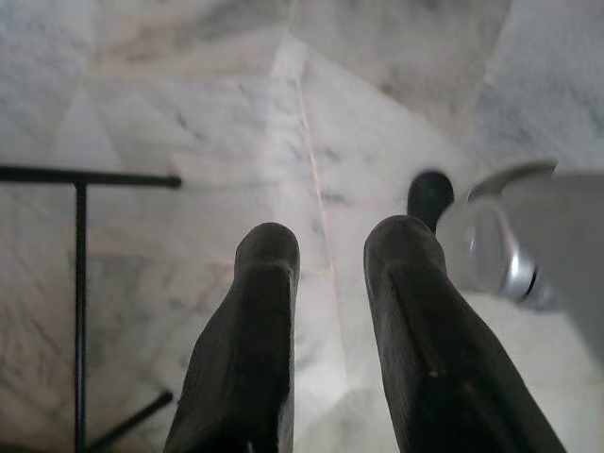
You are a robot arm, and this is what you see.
What distance separates pixel <310, 293> from the camera, in inches? Just the number.
25.0

Which is closer: pixel <282, 119>, pixel <45, 400>?
pixel <282, 119>

Camera distance of pixel <371, 58>, in inches? Just the number.
22.6

Pixel <179, 116> — depth, in inches? Just the number.
24.8

camera to pixel <126, 37> distance pls
Measure in inches. Just the number.
24.6

